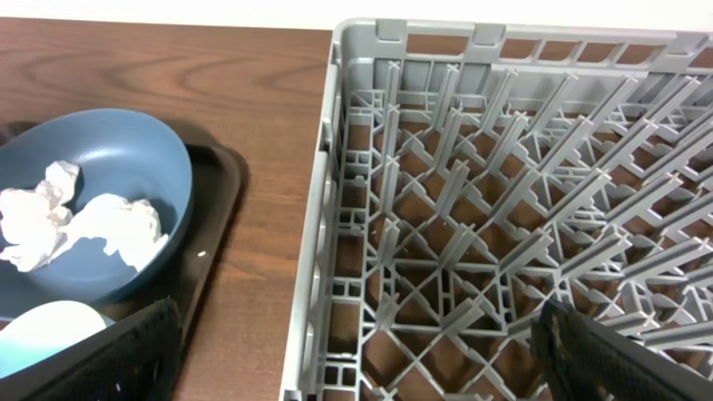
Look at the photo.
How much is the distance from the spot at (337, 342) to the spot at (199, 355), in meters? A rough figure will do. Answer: Looks like 0.11 m.
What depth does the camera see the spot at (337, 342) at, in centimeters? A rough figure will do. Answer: The spot at (337, 342) sits about 29 cm away.
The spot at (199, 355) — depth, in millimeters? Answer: It's about 291 mm away.
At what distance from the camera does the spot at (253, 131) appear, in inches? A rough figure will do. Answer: That's 16 in.
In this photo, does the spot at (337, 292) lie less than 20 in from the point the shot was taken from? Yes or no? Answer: Yes
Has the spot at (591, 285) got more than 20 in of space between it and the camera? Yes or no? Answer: No
